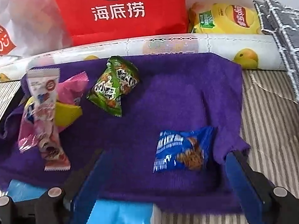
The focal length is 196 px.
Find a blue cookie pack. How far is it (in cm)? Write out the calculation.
Pixel: (183, 150)
Endpoints: (156, 150), (212, 148)
Apparent size = sqrt((212 - 156)^2 + (150 - 148)^2) = 56 px
Physical size: about 5.9 cm
Depth = focal length * physical size / apparent size = 196 * 5.9 / 56 = 20.7 cm
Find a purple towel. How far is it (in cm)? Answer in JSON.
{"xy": [180, 88], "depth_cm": 27.4}
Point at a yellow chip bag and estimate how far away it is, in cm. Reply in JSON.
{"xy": [227, 19], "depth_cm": 33.1}
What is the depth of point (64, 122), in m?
0.21
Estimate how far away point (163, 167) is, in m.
0.19
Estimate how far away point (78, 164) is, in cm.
20.8
